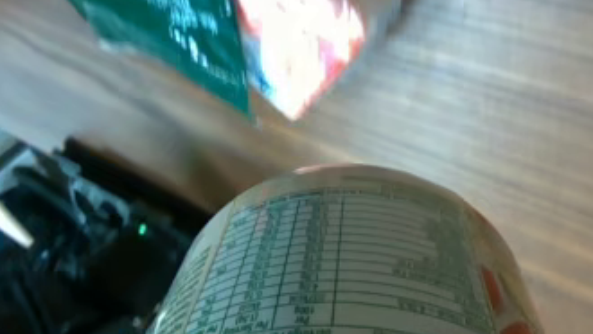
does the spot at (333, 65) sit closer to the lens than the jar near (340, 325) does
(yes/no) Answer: no
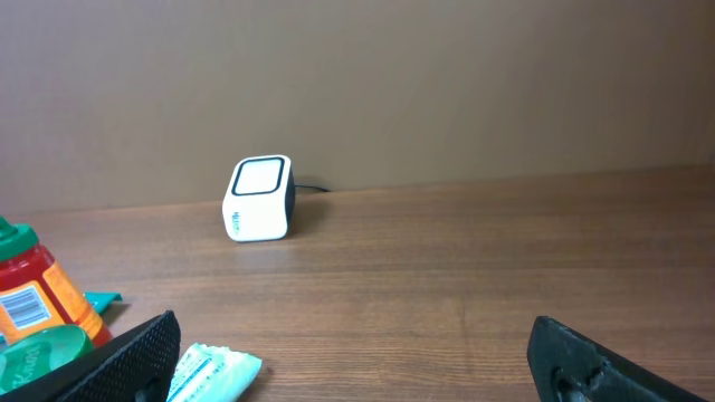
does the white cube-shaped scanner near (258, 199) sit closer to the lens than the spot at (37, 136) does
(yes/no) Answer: yes
